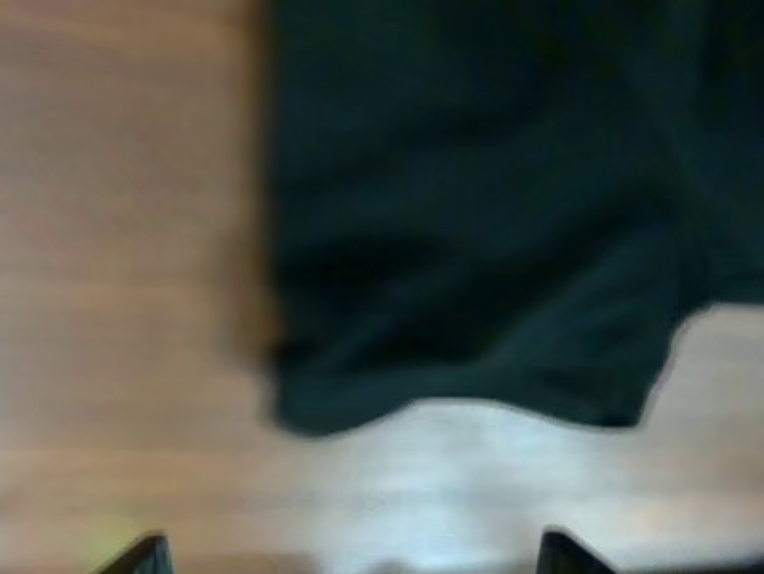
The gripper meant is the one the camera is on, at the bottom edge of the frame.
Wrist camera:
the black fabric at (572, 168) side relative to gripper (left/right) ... Right.
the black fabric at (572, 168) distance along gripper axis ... 12.4cm.
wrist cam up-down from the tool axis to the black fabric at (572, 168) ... Up 3.7cm.
